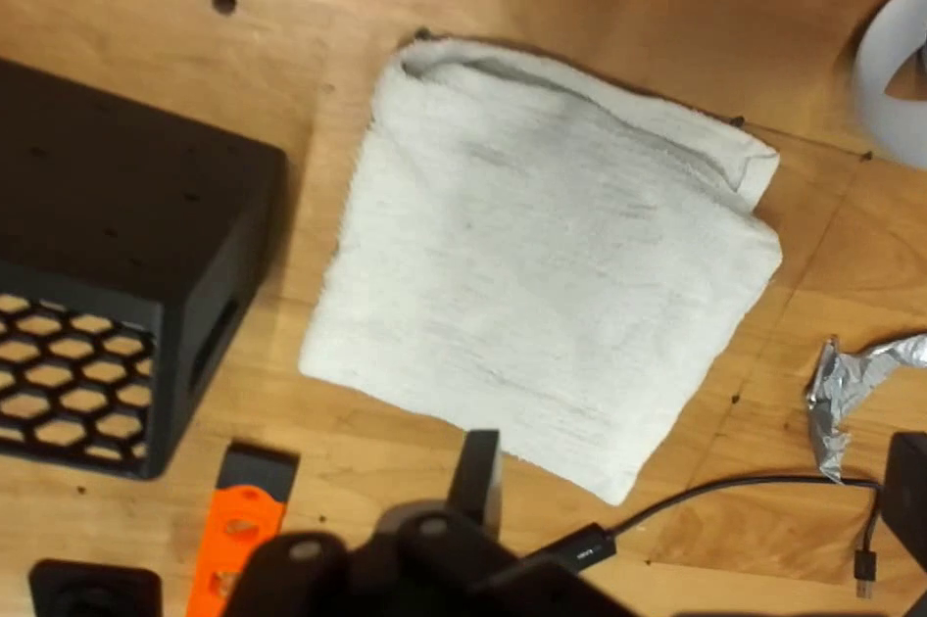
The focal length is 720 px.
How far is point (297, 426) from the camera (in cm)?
41.5
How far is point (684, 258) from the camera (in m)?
0.348
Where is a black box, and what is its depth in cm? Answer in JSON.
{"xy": [106, 216], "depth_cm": 23.0}
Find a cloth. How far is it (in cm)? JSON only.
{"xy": [554, 265], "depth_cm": 35.1}
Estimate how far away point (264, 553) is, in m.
0.106
